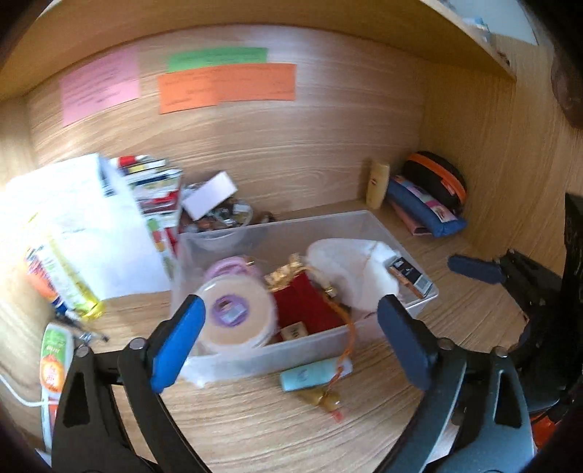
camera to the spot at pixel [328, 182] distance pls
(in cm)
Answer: Approx. 42.9 cm.
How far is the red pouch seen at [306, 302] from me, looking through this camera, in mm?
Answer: Approx. 214 mm.
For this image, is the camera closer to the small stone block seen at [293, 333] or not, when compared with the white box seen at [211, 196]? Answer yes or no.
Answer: Yes.
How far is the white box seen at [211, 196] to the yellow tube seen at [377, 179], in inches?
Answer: Approx. 12.1 in.
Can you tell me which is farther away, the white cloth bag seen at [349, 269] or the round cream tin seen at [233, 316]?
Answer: The white cloth bag.
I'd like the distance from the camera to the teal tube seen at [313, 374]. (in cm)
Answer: Approx. 18.5 cm.
